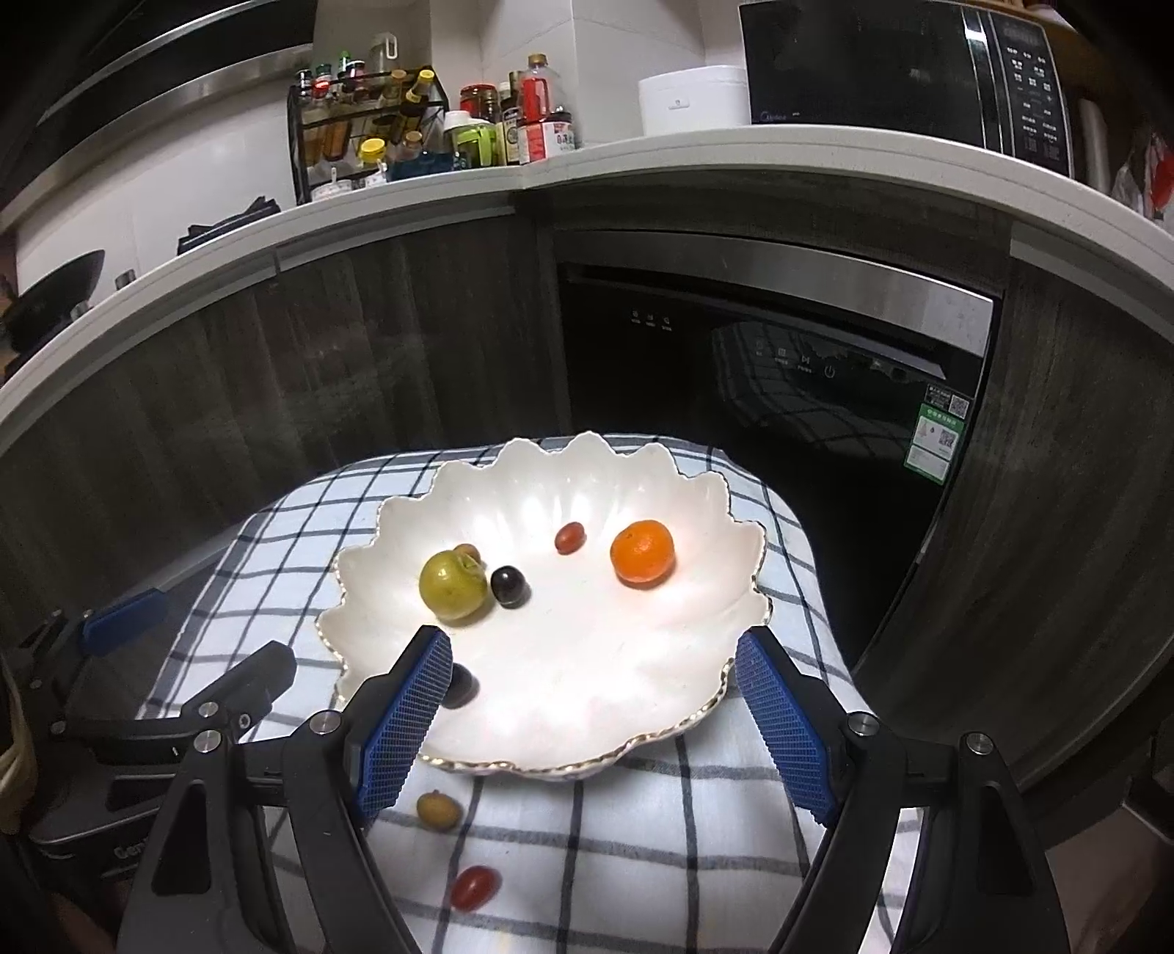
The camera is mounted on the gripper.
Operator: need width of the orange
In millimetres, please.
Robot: 45
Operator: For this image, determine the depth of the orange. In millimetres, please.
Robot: 308
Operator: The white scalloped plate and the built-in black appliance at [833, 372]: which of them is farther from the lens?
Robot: built-in black appliance
